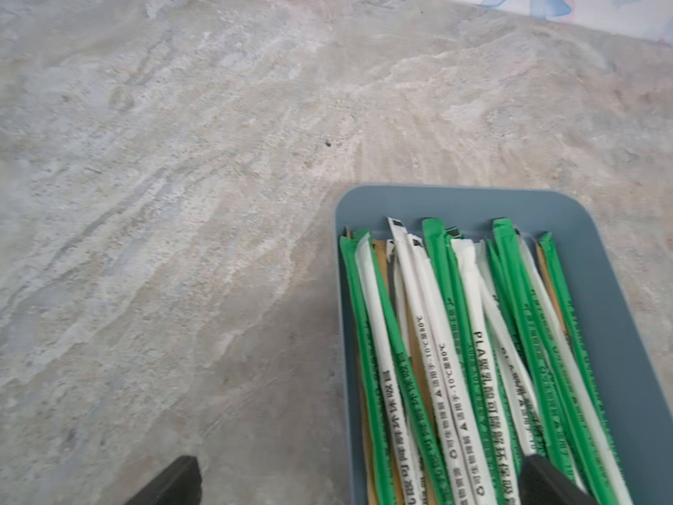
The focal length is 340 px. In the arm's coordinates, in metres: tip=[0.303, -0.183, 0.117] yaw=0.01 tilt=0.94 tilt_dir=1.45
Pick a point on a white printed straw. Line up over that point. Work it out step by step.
White printed straw: pixel (407, 454)
Going straight down, the gripper lands at: (329, 461)
Error right in the image ≈ 0.040 m
Error up in the image ≈ 0.004 m
Image right, in the arm's axes = (cos(yaw), sin(yaw)) = (cos(0.01), sin(0.01)) = (1.000, 0.010)
Image up, in the arm's axes = (-sin(yaw), cos(yaw)) = (-0.010, 1.000)
Move = error right × image right + error up × image up = 0.040 × (1.000, 0.010) + 0.004 × (-0.010, 1.000) = (0.040, 0.004) m
New position = tip + move = (0.303, -0.183) + (0.040, 0.004) = (0.343, -0.179) m
Length of the move = √(0.040² + 0.004²) = 0.040 m
Lined up before the move (within 0.02 m)? 0.040 ≥ 0.02, so no
